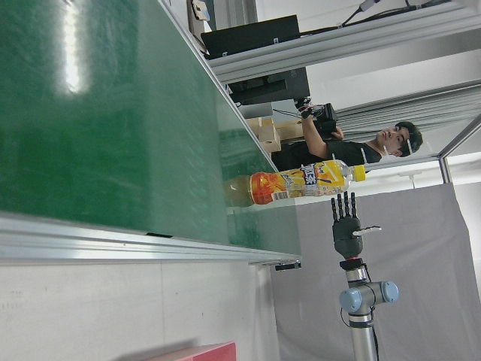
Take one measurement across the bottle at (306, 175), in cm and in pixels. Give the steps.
Real size ≈ 6.4 cm
Edges: (305, 165), (309, 195)
Size in the image = √((309 − 305)² + (195 − 165)²) = 30 px
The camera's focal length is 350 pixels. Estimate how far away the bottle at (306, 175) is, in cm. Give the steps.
Distance from the camera = focal length × real size / size in the image = 350 × 6.4 / 30 = 74.7 cm
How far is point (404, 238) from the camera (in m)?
1.624
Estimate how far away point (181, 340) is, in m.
0.747
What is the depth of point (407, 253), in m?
1.609
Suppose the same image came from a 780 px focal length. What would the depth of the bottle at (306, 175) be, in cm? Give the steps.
Distance from the camera = focal length × real size / size in the image = 780 × 6.4 / 30 = 166.4 cm
